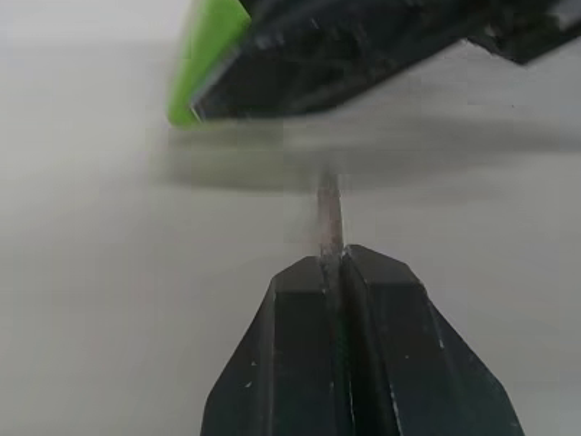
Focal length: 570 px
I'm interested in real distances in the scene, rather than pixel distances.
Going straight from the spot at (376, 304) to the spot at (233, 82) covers 2.6 inches.
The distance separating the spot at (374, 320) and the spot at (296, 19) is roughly 2.7 inches.
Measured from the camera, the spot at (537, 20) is 4.6 inches away.
